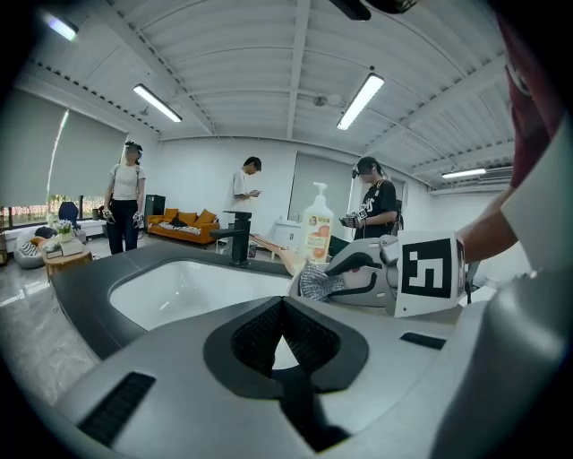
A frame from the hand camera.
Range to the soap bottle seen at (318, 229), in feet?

About 1.3 feet.

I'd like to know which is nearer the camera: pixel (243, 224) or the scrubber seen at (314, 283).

The scrubber seen at (314, 283).

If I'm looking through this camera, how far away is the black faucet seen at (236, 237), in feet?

About 1.4 feet.

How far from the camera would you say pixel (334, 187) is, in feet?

About 10.6 feet.

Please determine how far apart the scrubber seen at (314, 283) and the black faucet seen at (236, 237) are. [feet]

About 1.0 feet.

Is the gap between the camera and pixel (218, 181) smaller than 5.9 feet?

No.

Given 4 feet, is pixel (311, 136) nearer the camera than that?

No.

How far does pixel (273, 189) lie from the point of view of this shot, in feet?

About 10.2 feet.

